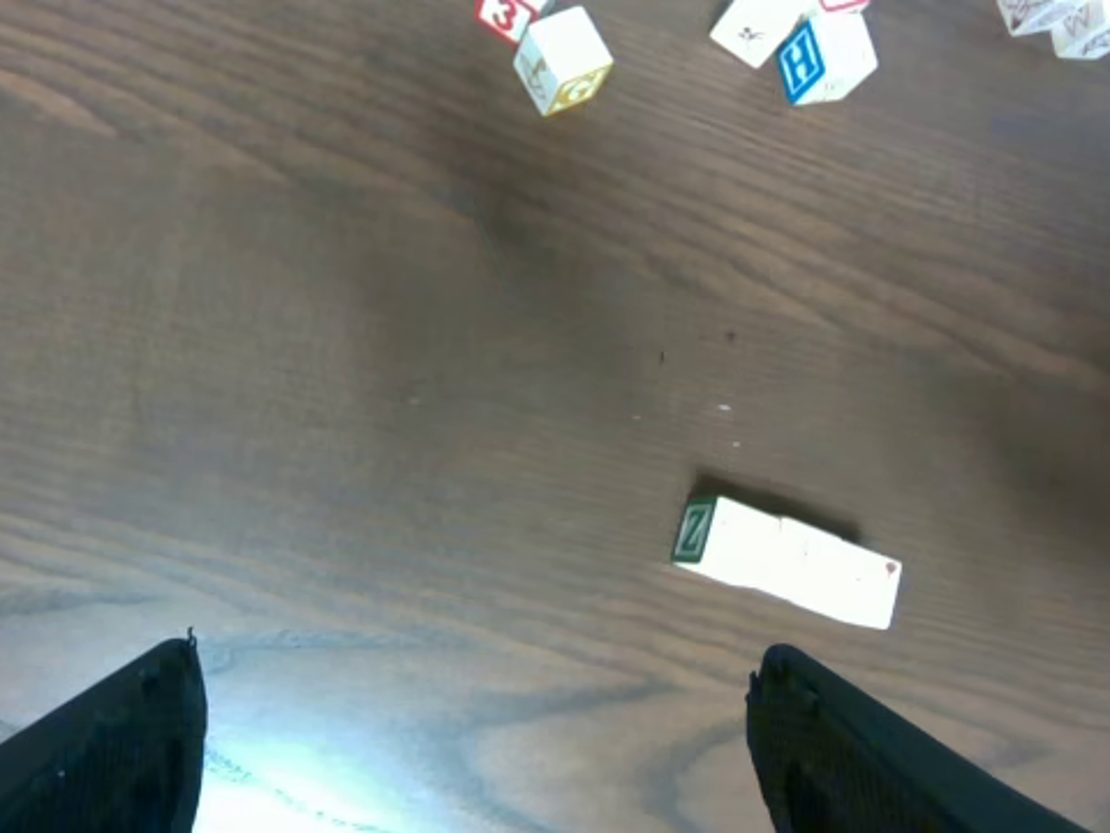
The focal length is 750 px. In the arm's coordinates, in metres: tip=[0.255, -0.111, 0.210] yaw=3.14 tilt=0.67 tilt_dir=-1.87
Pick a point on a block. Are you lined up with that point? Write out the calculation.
Block: pixel (563, 61)
Spot straight below the gripper: (357, 592)
Offset right in the image: about 0.079 m
Offset up in the image: about 0.229 m
Image right, in the arm's axes = (cos(yaw), sin(yaw)) = (cos(3.14), sin(3.14)) = (-1.000, 0.002)
Image up, in the arm's axes = (-sin(yaw), cos(yaw)) = (-0.002, -1.000)
Move = offset right * image right + offset up * image up = 0.079 * (-1.000, 0.002) + 0.229 * (-0.002, -1.000) = (-0.079, -0.229) m
New position = tip + move = (0.255, -0.111) + (-0.079, -0.229) = (0.176, -0.340) m
Length of the move = sqrt((-0.079)^2 + (-0.229)^2) = 0.242 m
Lined up (within 0.02 m)? 0.242 >= 0.02, so no
